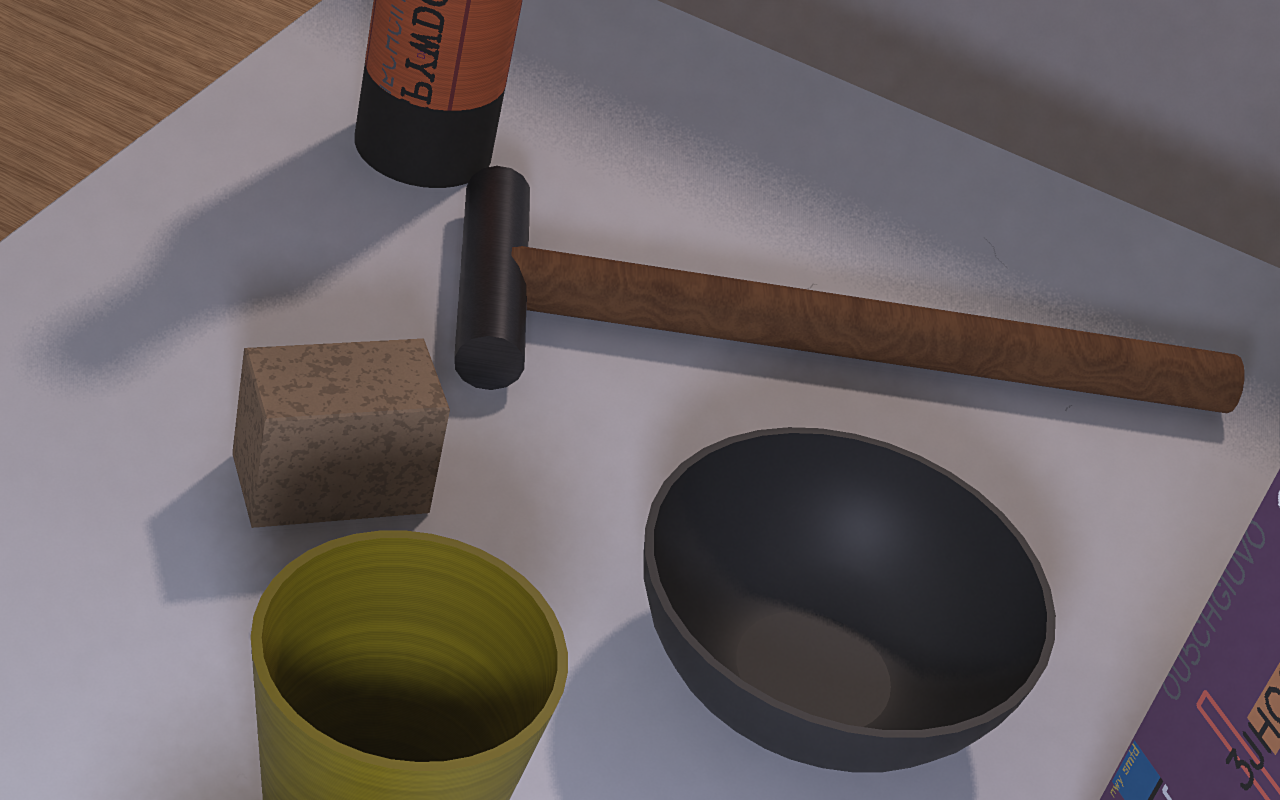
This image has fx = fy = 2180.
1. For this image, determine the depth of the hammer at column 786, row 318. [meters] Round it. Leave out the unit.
0.87
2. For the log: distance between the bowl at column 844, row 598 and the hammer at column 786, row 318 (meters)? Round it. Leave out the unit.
0.14
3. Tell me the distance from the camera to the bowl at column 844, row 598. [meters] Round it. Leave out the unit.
0.78
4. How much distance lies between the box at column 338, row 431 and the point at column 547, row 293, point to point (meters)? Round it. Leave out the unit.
0.15
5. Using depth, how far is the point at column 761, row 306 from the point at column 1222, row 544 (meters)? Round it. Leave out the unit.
0.20
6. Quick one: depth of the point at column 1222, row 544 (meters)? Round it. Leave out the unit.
0.86
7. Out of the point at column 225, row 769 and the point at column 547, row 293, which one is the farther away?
point at column 547, row 293
